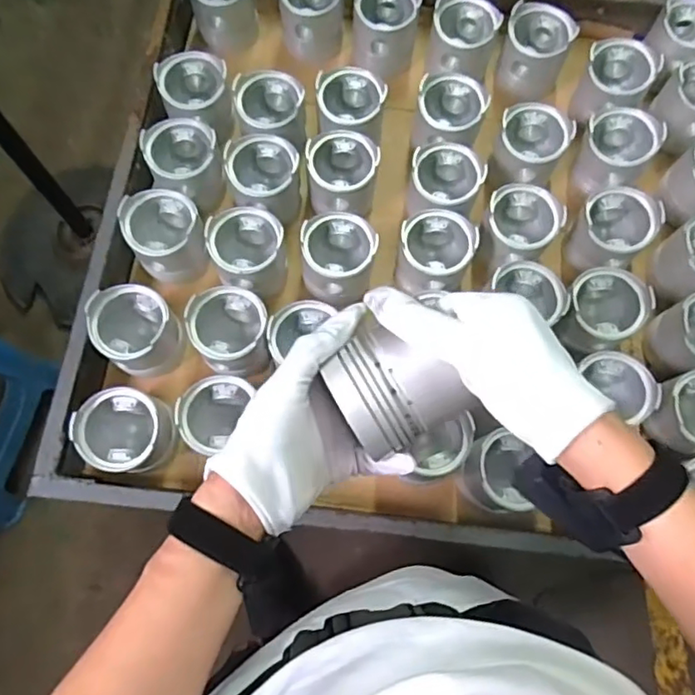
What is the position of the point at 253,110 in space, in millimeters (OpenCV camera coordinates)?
(-121, -307, 770)

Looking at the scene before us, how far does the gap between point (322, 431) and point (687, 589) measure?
23.0 centimetres

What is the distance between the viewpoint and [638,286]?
656 mm

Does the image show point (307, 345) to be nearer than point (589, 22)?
Yes

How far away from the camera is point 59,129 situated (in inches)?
59.52

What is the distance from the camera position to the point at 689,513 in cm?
31.2

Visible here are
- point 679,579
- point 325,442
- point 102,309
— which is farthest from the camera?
point 102,309

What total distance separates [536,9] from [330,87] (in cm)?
28.1

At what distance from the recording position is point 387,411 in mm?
376

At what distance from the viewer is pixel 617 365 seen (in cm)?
64.3

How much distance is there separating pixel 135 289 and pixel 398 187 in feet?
1.180

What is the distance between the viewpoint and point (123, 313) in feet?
2.229

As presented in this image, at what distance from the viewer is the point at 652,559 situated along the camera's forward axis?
32.7 centimetres

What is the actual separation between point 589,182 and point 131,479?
0.655 metres

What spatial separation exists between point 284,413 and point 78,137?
1.428 m

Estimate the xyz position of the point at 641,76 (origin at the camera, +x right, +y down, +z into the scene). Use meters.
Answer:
(0.373, -0.345, 0.757)

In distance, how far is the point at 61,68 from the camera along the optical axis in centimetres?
148.7

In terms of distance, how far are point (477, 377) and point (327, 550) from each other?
96.2cm

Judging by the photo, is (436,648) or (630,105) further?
(630,105)

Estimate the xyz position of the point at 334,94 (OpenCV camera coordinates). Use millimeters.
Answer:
(-17, -328, 773)

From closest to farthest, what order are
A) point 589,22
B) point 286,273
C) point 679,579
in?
point 679,579, point 286,273, point 589,22

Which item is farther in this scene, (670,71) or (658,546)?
(670,71)

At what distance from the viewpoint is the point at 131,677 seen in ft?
0.999
